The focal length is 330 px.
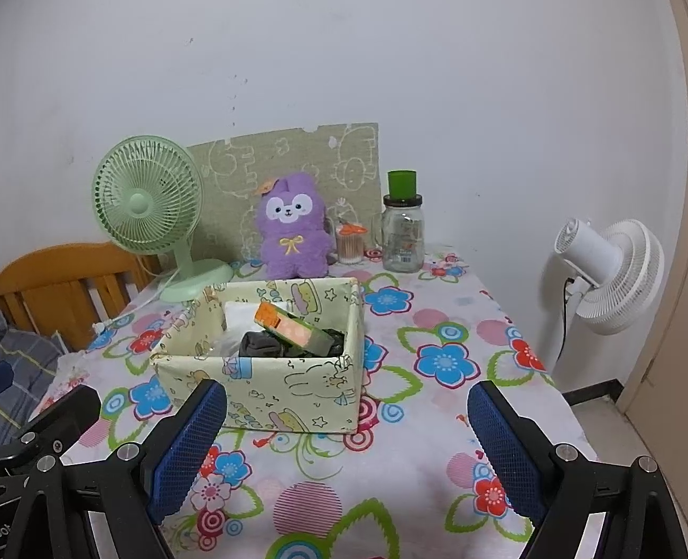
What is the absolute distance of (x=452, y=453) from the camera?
10.27 inches

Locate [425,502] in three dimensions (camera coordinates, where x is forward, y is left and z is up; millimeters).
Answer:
(219, -68, -185)

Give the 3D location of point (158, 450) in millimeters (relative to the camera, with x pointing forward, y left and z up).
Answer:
(69, 50, -45)

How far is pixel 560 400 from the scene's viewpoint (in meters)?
0.291

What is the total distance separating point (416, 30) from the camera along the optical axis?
1.749ft

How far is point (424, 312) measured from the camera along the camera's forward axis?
48.6cm

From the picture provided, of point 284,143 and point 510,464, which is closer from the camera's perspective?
point 510,464

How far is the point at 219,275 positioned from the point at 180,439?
612 millimetres

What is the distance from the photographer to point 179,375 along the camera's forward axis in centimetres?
26.5

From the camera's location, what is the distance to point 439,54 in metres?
0.556

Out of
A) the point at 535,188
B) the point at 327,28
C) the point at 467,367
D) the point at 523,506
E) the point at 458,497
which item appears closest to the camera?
the point at 523,506

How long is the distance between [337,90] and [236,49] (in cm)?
24.4

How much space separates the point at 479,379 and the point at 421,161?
492 millimetres

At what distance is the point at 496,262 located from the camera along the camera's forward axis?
2.498ft

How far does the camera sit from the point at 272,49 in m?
0.550

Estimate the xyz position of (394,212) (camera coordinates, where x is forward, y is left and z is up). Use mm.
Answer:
(580, -92, 122)

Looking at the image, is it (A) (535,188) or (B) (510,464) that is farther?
(A) (535,188)

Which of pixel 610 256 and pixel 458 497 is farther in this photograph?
pixel 610 256

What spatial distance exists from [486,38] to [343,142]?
1.395ft

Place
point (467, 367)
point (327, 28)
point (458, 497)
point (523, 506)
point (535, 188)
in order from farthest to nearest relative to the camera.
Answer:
point (535, 188) > point (327, 28) > point (467, 367) > point (458, 497) > point (523, 506)

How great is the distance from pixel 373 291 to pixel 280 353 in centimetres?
26.2

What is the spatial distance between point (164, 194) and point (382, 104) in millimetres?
462

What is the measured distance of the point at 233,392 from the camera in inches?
10.69
